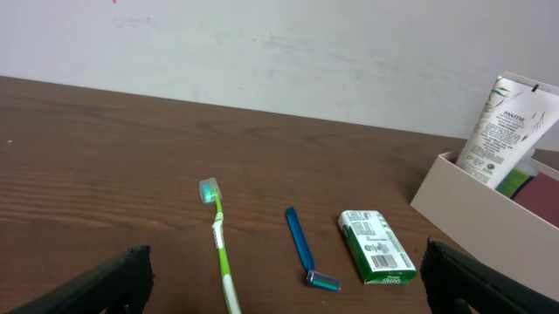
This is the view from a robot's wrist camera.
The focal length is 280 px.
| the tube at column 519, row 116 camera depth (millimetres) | 306 |
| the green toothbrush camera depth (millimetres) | 346 |
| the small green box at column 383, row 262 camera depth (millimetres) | 288 |
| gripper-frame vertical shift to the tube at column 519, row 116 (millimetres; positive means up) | -22 |
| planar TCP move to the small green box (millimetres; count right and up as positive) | +104, -150 |
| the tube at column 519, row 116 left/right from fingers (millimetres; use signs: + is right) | +260 |
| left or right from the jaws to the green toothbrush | left |
